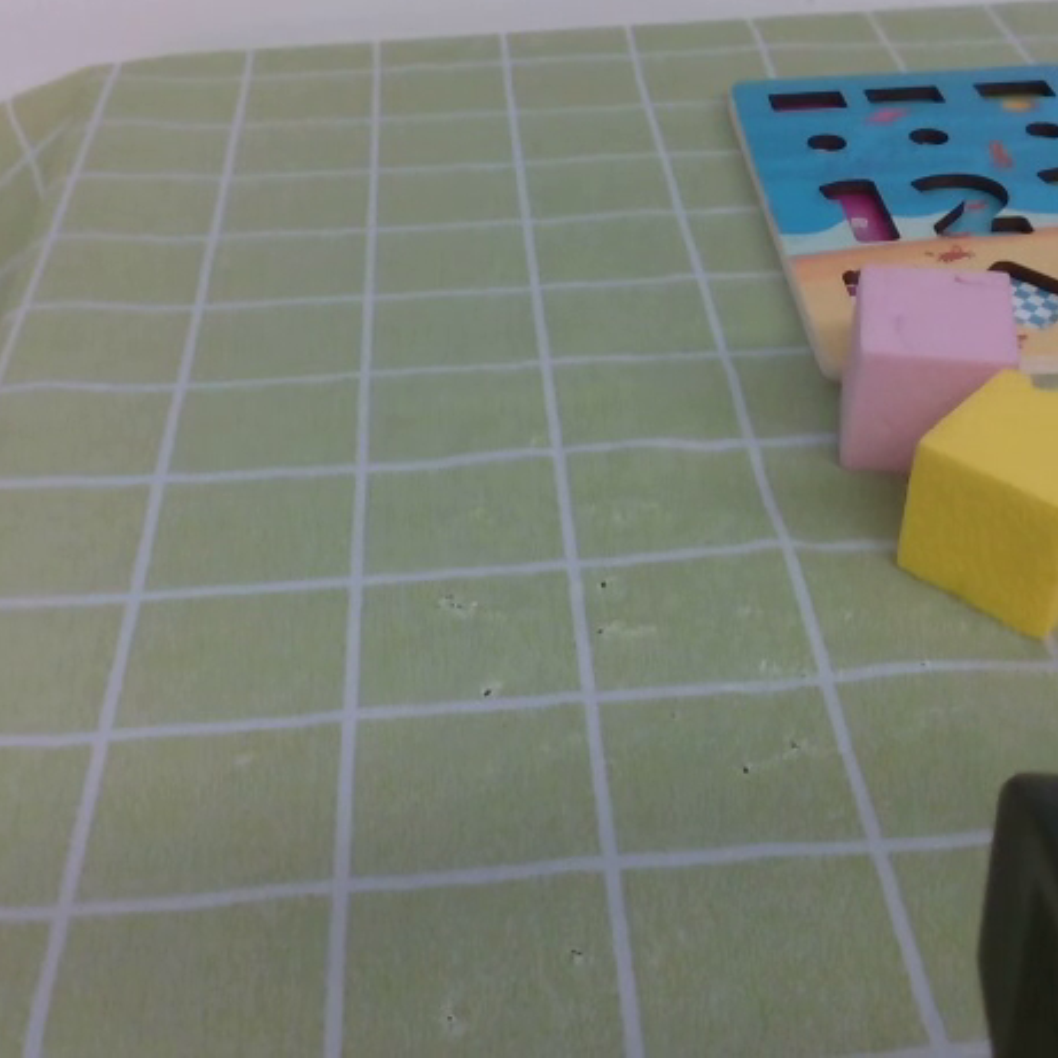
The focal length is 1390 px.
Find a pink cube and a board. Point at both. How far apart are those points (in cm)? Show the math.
Pink cube: pixel (932, 329), depth ≈ 32.4 cm
Board: pixel (1008, 168), depth ≈ 45.5 cm
Gap across the image ≈ 9.1 cm
Depth gap = 45.5 - 32.4 = 13.1 cm
Distance = sqrt(gap across the image^2 + depth gap^2) = sqrt(9.1^2 + 13.1^2) = 16.0 cm
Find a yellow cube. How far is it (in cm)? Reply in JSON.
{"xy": [1029, 478], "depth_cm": 28.4}
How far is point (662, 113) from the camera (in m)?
0.512
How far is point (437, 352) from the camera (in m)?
0.389
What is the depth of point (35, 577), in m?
0.317
